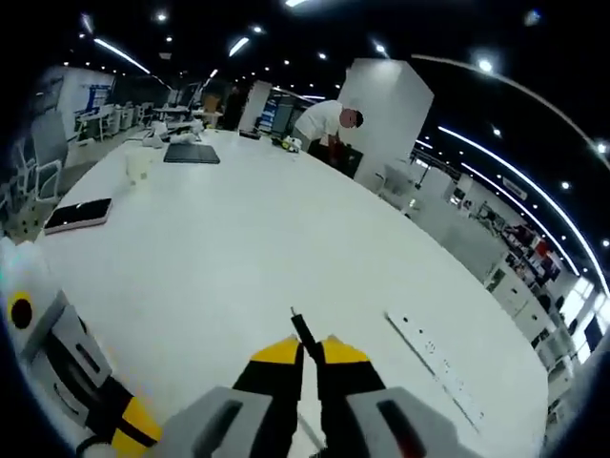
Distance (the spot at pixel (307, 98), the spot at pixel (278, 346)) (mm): 6334
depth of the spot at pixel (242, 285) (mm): 232
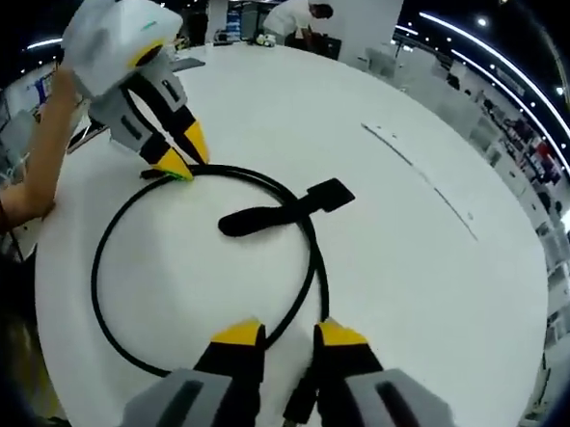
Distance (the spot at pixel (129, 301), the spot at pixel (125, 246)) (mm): 55
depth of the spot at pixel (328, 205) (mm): 204
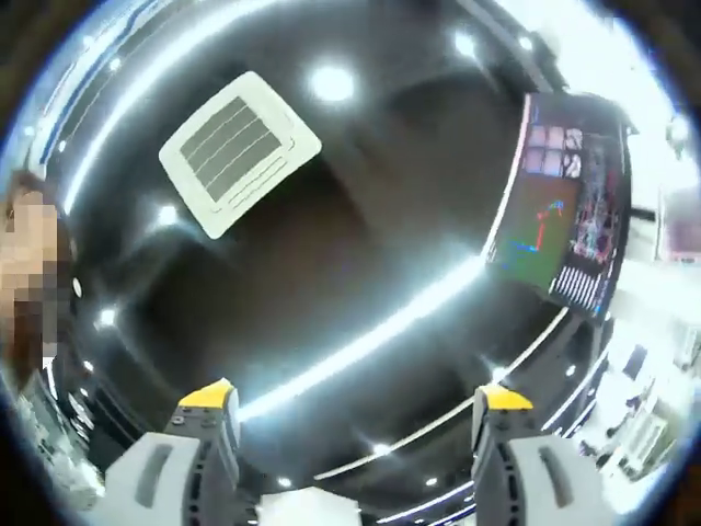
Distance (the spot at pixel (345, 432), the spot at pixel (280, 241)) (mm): 2294
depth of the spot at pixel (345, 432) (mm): 2361
